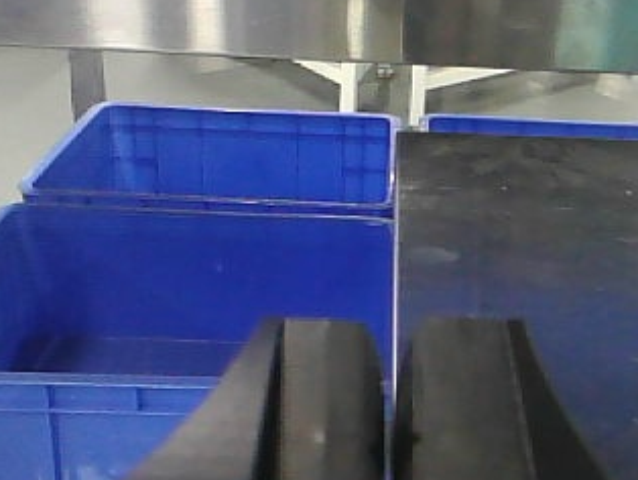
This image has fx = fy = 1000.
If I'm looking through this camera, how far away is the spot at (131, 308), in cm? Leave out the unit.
104.8
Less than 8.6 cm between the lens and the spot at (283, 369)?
nope
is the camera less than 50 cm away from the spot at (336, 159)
nope
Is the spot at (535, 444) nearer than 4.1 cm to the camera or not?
nope
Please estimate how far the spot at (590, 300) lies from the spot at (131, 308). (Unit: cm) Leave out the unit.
68.4
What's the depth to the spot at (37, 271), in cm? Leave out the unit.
103.4
